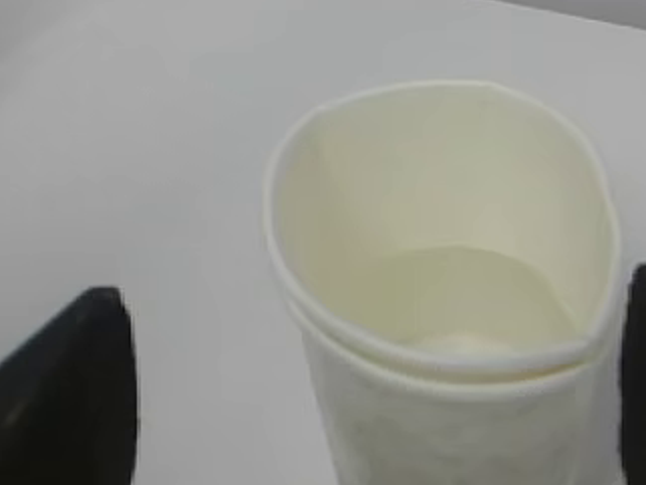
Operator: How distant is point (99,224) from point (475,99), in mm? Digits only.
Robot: 168
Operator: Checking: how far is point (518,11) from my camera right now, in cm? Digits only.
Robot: 39.3
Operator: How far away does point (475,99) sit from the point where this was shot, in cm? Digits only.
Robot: 19.9
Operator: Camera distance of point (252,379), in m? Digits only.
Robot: 0.275
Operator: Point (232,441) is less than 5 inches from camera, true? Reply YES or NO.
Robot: NO
